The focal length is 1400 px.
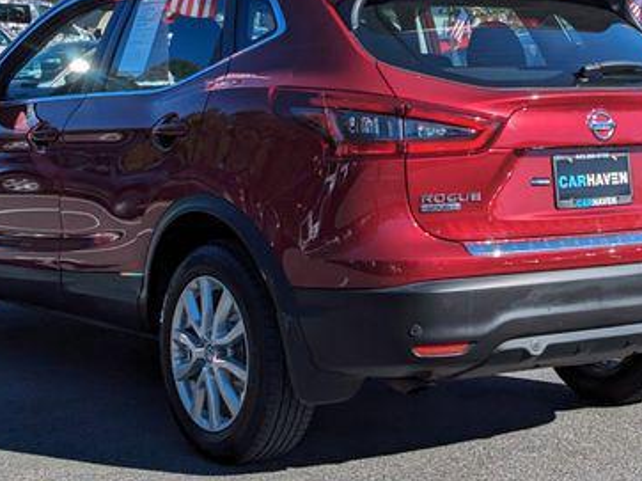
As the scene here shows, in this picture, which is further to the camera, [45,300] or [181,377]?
[45,300]

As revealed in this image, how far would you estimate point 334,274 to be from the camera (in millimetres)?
4574

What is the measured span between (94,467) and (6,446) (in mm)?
475

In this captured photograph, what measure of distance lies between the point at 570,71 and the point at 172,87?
60.6 inches

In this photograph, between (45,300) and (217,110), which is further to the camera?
(45,300)

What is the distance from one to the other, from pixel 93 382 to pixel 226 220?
1.83 meters

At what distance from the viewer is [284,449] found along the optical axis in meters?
5.05

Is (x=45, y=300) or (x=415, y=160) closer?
(x=415, y=160)

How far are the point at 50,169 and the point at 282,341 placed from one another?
1794mm

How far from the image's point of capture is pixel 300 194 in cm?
467

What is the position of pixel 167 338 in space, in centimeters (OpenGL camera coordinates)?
(-59, -37, -538)

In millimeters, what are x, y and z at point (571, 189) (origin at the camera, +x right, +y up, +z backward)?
(859, 176, -4798)

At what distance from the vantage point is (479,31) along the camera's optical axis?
4938 mm

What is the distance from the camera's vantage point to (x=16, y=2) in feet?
117

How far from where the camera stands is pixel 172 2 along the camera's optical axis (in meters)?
5.71

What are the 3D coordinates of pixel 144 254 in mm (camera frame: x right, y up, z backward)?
(-691, -55, -5506)

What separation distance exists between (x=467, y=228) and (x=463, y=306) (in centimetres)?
27

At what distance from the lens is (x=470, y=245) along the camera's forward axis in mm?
4604

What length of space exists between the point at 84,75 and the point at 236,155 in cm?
140

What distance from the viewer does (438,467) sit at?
203 inches

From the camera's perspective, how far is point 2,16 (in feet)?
116
